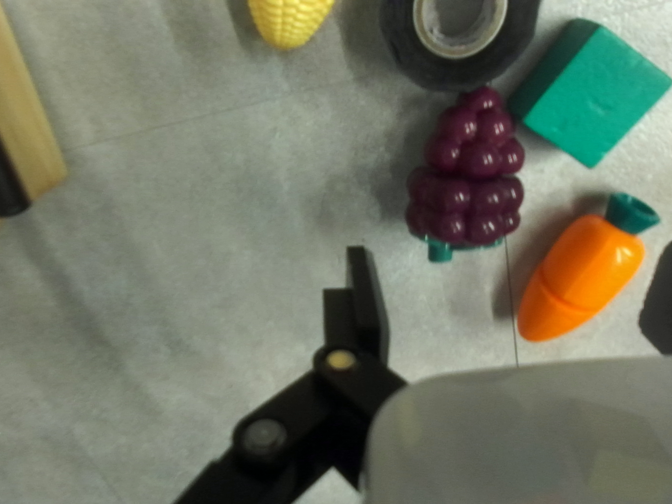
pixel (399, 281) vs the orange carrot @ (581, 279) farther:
Pixel (399, 281)
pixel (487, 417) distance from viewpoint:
7 cm
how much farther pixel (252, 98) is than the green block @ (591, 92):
4 cm
